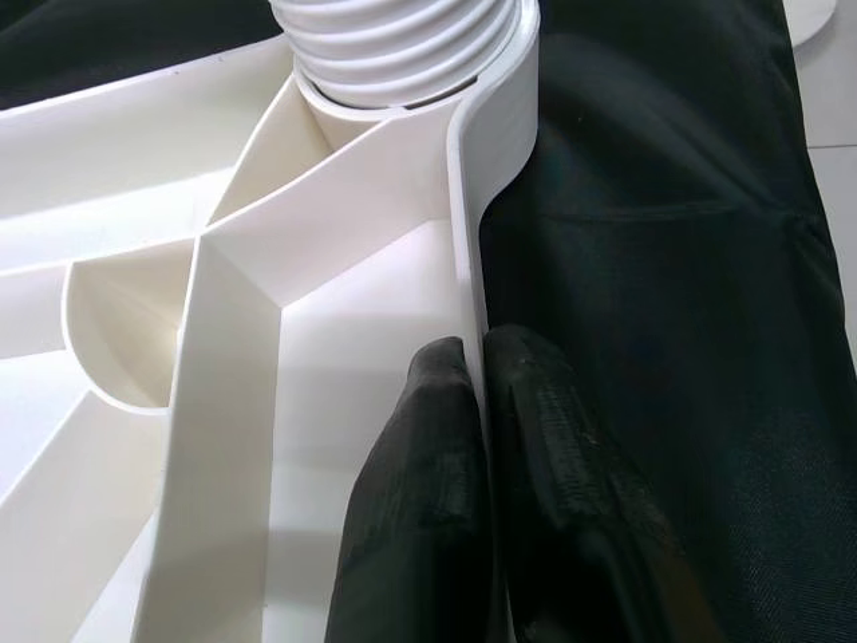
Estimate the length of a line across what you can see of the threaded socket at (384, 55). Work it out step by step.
True size: about 4.3 cm
Opposite edges: (295, 55), (494, 55)
Size in the image = 494 - 295 = 199 px
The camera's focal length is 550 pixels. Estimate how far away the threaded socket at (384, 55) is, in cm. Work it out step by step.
Depth = focal length * true size / size in the image = 550 * 4.3 / 199 = 11.9 cm
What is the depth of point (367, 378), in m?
0.137
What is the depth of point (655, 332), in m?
0.119
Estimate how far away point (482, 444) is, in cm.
6.8
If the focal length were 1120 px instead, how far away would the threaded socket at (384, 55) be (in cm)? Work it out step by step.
Depth = focal length * true size / size in the image = 1120 * 4.3 / 199 = 24.2 cm
